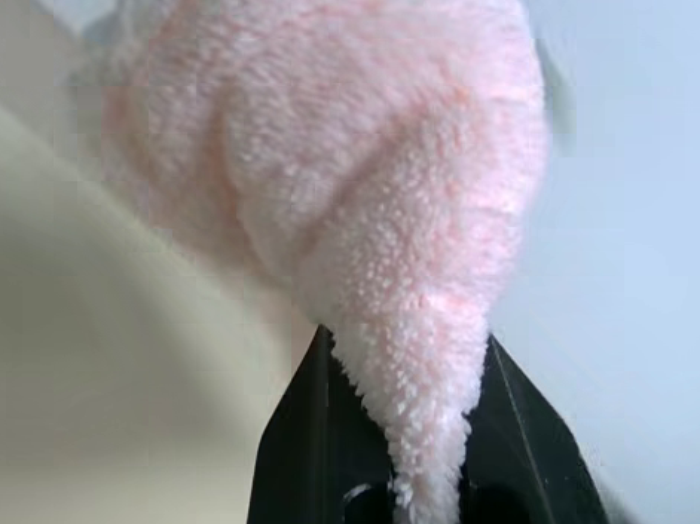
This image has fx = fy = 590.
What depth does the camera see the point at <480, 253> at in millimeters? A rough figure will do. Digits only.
65

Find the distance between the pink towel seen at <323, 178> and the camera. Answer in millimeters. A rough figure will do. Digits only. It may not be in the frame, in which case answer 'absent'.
71

